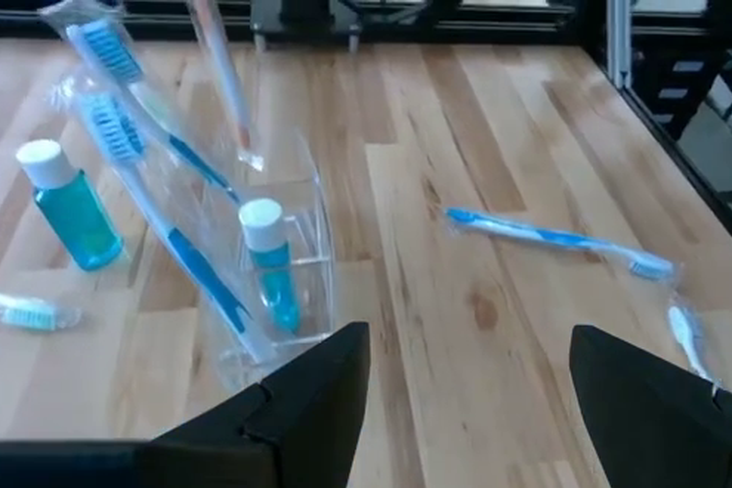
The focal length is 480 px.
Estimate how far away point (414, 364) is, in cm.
31.6
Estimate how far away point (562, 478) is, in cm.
27.9
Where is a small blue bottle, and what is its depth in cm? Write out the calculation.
Location: (64, 194)
Opposite edges: (32, 141), (104, 265)
Size in pixels = √((104 − 32)² + (265 − 141)²) = 143 px
Physical size ≈ 9.2 cm
Distance from the camera = focal length × physical size / size in pixels = 480 × 9.2 / 143 = 30.9 cm
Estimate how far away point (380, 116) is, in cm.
49.3
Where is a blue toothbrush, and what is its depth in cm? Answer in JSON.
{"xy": [110, 126], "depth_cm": 19.9}
